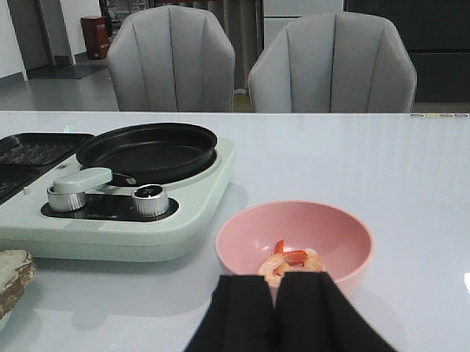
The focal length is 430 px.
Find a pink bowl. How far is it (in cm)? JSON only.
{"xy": [317, 226], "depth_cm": 41.0}
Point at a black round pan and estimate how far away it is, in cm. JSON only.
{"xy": [154, 152], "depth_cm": 55.4}
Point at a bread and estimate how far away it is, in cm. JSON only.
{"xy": [10, 267], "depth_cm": 33.8}
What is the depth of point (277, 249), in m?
0.406
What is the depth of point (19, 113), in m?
0.935
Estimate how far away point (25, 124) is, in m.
0.864
